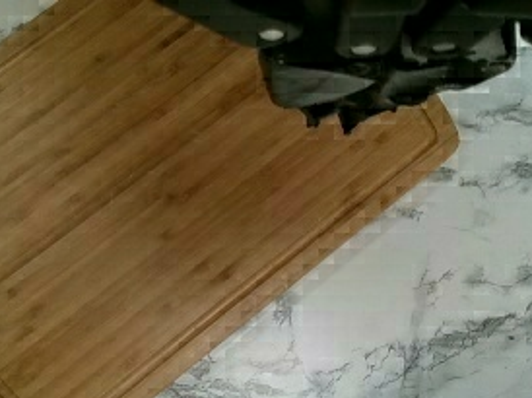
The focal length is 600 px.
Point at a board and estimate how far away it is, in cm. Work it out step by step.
Position in the image: (127, 224)
Edges: (25, 26), (256, 312)
Apparent size = √((256 - 25)² + (312 - 26)²) = 368 px
Real size ≈ 29.3 cm
Depth = focal length · real size / apparent size = 600 · 29.3 / 368 = 47.8 cm
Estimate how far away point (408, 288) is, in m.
0.457
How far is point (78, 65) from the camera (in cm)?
47.5
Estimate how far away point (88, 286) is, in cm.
44.3
